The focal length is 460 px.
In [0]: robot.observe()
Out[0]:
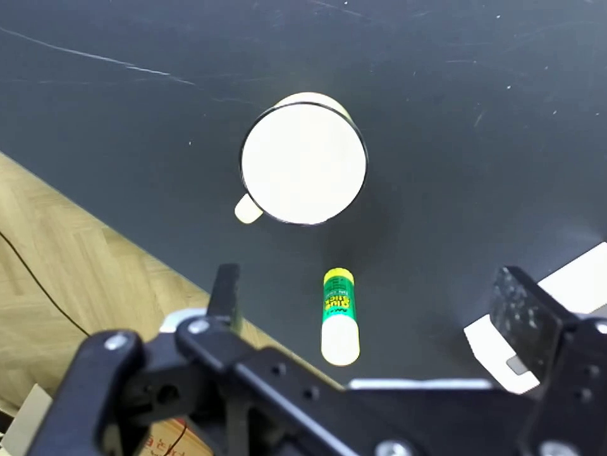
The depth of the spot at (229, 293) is 13.3 centimeters.
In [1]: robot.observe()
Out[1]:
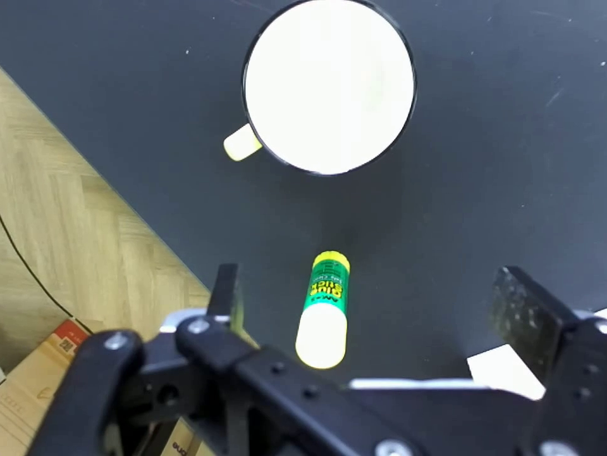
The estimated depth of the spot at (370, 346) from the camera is 41.0 centimeters.
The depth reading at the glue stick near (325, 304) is 30.4 centimeters.
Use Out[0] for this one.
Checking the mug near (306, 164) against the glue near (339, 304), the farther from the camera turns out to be the glue.
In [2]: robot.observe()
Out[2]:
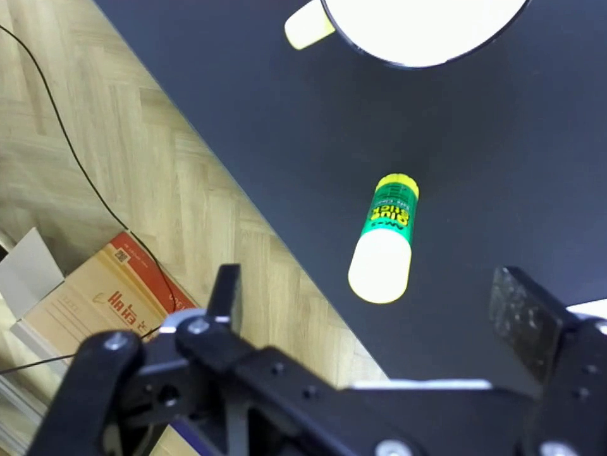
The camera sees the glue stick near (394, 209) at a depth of 28.2 centimeters.
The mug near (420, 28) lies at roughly 20.4 centimeters from the camera.
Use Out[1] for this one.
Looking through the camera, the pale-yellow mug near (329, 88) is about 25.0 centimeters away.
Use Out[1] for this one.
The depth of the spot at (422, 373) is 41.6 centimeters.
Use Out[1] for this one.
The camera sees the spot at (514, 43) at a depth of 31.1 centimeters.
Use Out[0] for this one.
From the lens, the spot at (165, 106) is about 41.4 centimeters away.
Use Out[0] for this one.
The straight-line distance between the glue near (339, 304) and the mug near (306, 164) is 13.6 centimeters.
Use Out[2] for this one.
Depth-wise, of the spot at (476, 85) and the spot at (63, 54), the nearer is the spot at (476, 85).
